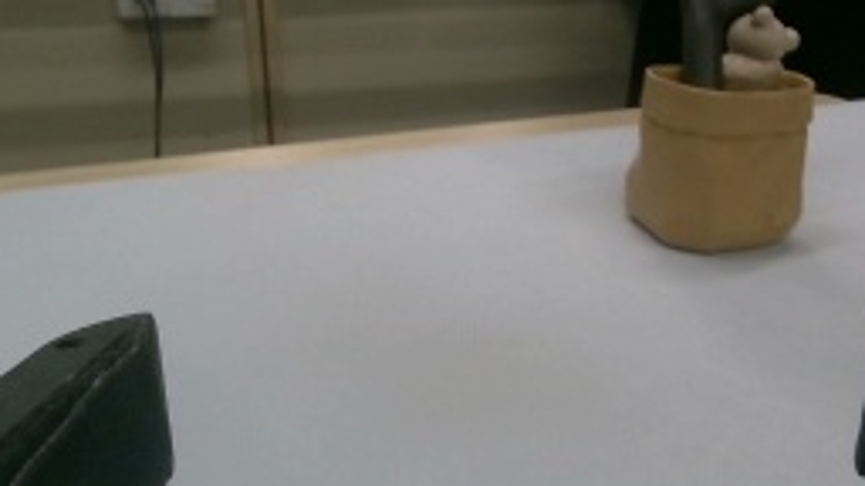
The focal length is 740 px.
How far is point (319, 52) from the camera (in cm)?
152.3
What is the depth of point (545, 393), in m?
0.257
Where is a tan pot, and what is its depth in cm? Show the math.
Pixel: (714, 173)
Edges: (641, 149), (802, 169)
Size in pixels = √((802 − 641)² + (169 − 149)²) = 162 px
Physical size ≈ 7.6 cm
Distance from the camera = focal length × physical size / size in pixels = 740 × 7.6 / 162 = 34.7 cm
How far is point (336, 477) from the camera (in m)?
0.218
